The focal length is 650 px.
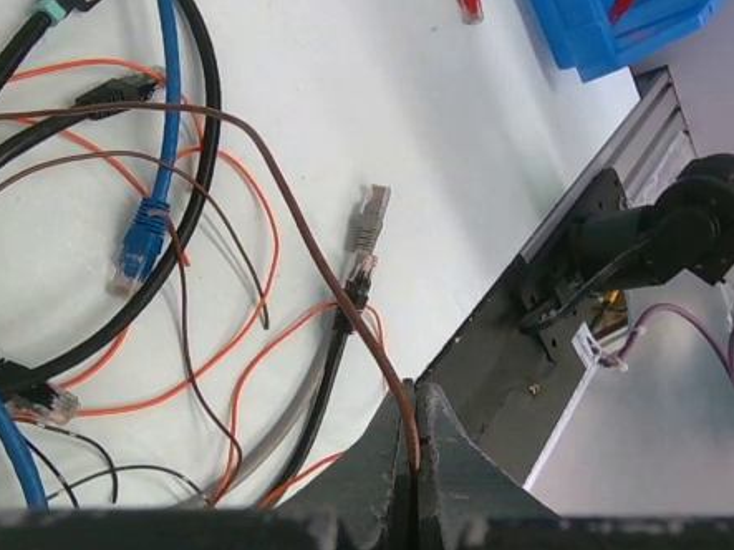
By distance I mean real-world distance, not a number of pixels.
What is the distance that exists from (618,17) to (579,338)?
315 mm

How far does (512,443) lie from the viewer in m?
0.435

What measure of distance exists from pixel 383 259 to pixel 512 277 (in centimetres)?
12.6

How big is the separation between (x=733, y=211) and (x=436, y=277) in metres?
0.194

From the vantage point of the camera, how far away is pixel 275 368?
32.4cm

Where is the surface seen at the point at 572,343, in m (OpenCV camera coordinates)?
(0.164, 0.055, 0.503)

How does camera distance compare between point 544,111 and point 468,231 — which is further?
point 544,111

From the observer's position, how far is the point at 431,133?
427 millimetres

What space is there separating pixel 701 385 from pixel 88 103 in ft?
2.131

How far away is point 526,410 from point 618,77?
364 millimetres

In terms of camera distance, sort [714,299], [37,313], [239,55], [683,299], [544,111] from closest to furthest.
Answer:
[37,313], [239,55], [544,111], [683,299], [714,299]

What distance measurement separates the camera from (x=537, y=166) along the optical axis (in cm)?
50.8

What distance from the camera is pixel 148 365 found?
0.925 feet

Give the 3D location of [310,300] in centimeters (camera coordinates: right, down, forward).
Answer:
(-2.9, 1.4, 34.3)

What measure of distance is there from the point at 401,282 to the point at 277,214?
0.302 feet

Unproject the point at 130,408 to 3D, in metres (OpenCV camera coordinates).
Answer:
(-0.098, 0.056, 0.273)

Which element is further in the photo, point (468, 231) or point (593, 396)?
point (593, 396)

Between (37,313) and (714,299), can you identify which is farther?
(714,299)

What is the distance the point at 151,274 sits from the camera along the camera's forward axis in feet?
0.899

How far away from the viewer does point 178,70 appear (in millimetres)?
288

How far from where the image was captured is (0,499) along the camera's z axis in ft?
0.775

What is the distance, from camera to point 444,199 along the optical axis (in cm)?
42.6

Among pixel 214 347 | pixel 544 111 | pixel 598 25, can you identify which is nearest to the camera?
pixel 214 347
